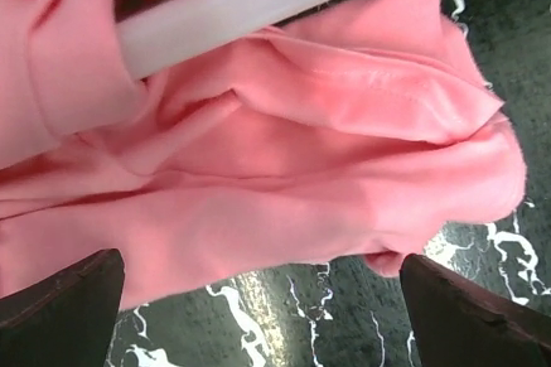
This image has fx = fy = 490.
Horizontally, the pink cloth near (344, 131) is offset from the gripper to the right.
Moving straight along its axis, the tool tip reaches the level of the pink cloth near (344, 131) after 5.3 centimetres.
